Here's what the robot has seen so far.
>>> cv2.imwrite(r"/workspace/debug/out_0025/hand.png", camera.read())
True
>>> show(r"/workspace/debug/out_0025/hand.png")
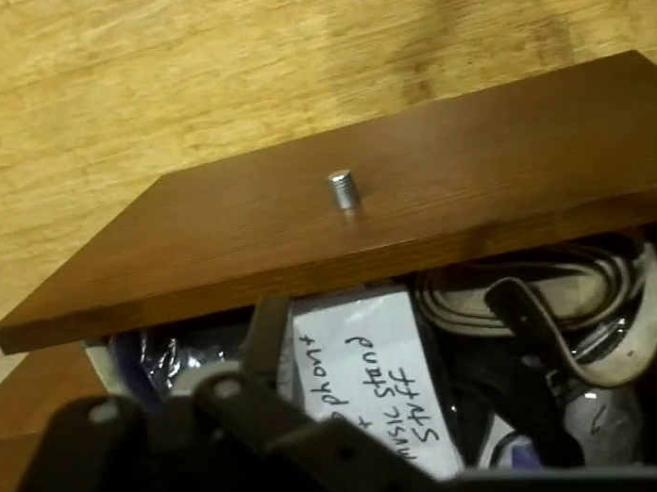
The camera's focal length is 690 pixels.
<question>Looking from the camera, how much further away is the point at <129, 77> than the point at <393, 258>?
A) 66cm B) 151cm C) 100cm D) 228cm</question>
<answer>C)</answer>
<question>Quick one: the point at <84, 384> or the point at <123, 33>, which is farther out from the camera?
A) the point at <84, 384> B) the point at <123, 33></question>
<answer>B)</answer>
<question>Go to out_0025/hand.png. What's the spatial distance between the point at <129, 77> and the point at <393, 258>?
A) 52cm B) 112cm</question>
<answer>B)</answer>
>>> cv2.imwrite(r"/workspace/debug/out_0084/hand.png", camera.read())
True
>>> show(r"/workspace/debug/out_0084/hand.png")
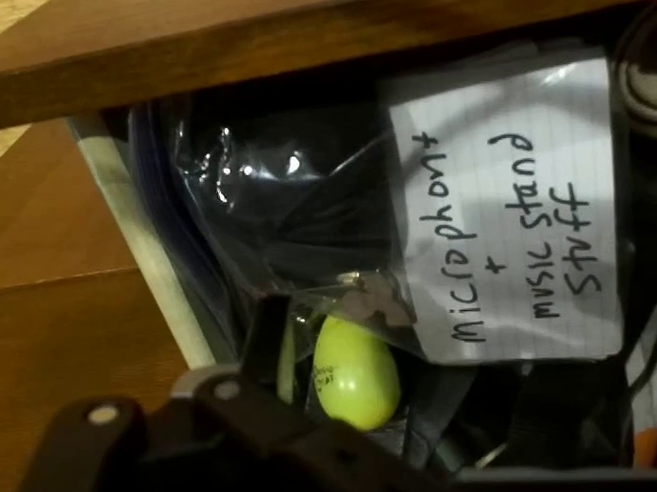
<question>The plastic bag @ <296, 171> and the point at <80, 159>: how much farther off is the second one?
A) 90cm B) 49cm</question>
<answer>B)</answer>
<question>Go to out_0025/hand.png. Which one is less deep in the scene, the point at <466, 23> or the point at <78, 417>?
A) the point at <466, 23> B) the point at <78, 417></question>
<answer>B)</answer>
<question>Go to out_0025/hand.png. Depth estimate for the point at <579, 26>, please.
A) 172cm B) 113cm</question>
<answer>B)</answer>
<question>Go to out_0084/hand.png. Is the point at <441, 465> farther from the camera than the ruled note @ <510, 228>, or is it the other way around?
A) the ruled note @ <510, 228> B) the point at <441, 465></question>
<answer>B)</answer>
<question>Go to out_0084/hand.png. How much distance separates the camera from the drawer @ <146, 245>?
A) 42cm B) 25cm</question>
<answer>B)</answer>
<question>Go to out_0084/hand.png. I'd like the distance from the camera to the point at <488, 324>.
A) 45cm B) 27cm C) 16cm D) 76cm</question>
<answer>B)</answer>
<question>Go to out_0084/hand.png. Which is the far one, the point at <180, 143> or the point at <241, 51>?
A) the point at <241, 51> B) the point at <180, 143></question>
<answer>B)</answer>
